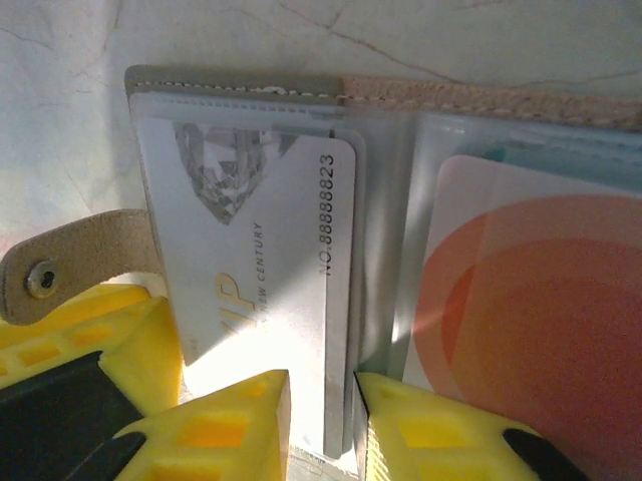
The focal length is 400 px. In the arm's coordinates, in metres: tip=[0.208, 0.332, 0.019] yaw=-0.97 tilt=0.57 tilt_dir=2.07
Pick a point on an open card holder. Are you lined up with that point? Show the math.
Open card holder: pixel (230, 85)
Spot straight below the gripper: (329, 381)
Offset right in the picture ≈ -0.027 m
Offset up in the picture ≈ 0.066 m
Picture right, in the arm's axes = (cos(yaw), sin(yaw)) = (cos(-0.97), sin(-0.97)) = (0.565, -0.825)
Picture up, in the arm's axes = (-sin(yaw), cos(yaw)) = (0.825, 0.565)
Move = offset right × picture right + offset up × picture up = -0.027 × (0.565, -0.825) + 0.066 × (0.825, 0.565) = (0.039, 0.060) m
Target = tip + move = (0.208, 0.332) + (0.039, 0.060) = (0.247, 0.392) m
Length of the move = √(0.039² + 0.060²) = 0.072 m
Lined up (within 0.02 m)? 0.072 ≥ 0.02, so no
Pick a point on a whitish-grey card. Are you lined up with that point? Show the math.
Whitish-grey card: pixel (251, 291)
Spot straight below the gripper: (329, 381)
Offset right in the picture ≈ -0.020 m
Offset up in the picture ≈ 0.021 m
Picture right, in the arm's axes = (cos(yaw), sin(yaw)) = (cos(-0.97), sin(-0.97)) = (0.565, -0.825)
Picture up, in the arm's axes = (-sin(yaw), cos(yaw)) = (0.825, 0.565)
Move = offset right × picture right + offset up × picture up = -0.020 × (0.565, -0.825) + 0.021 × (0.825, 0.565) = (0.006, 0.028) m
Target = tip + move = (0.208, 0.332) + (0.006, 0.028) = (0.214, 0.360) m
Length of the move = √(0.006² + 0.028²) = 0.029 m
Lined up (within 0.02 m)? 0.029 ≥ 0.02, so no
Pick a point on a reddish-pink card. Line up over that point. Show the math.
Reddish-pink card: pixel (533, 321)
Spot straight below the gripper: (329, 381)
Offset right in the picture ≈ 0.039 m
Offset up in the picture ≈ 0.032 m
Picture right, in the arm's axes = (cos(yaw), sin(yaw)) = (cos(-0.97), sin(-0.97)) = (0.565, -0.825)
Picture up, in the arm's axes = (-sin(yaw), cos(yaw)) = (0.825, 0.565)
Move = offset right × picture right + offset up × picture up = 0.039 × (0.565, -0.825) + 0.032 × (0.825, 0.565) = (0.048, -0.014) m
Target = tip + move = (0.208, 0.332) + (0.048, -0.014) = (0.256, 0.318) m
Length of the move = √(0.048² + (-0.014)²) = 0.050 m
Lined up already (within 0.02 m)? 0.050 ≥ 0.02, so no
